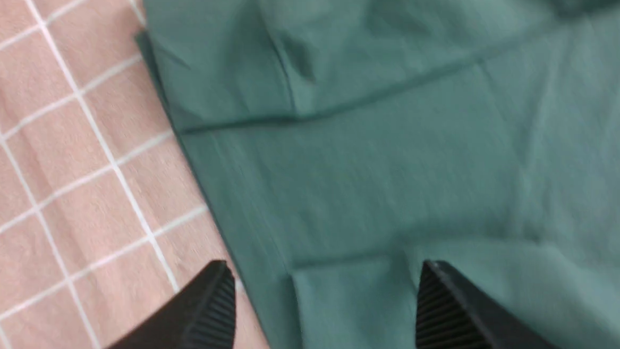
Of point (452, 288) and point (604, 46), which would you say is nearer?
point (452, 288)

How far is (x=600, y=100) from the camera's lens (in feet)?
0.675

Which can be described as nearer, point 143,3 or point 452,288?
point 452,288

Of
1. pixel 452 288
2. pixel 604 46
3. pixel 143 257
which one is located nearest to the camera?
pixel 452 288

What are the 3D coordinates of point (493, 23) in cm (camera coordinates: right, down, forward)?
(8.0, -6.6, 20.8)

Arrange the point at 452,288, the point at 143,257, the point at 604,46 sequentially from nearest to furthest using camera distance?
the point at 452,288 → the point at 604,46 → the point at 143,257

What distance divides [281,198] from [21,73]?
145 mm

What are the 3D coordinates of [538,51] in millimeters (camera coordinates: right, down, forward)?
(100, -54, 209)

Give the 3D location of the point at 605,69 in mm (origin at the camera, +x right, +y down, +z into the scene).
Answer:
(127, -45, 205)

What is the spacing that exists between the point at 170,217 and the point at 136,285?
0.121ft

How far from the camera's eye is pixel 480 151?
0.698 feet

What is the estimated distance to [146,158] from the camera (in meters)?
0.234

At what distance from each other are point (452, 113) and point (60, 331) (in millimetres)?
215

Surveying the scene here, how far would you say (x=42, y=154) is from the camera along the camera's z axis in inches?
9.40

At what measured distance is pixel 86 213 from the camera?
0.776ft

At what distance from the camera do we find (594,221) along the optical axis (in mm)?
207

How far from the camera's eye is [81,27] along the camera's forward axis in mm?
239

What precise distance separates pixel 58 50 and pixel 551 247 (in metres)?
0.250

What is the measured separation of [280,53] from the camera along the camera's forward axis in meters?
0.213

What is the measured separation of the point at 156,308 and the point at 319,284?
80 millimetres

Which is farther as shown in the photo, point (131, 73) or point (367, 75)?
point (131, 73)

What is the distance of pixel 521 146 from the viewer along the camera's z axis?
0.690ft

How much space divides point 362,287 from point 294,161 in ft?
0.216
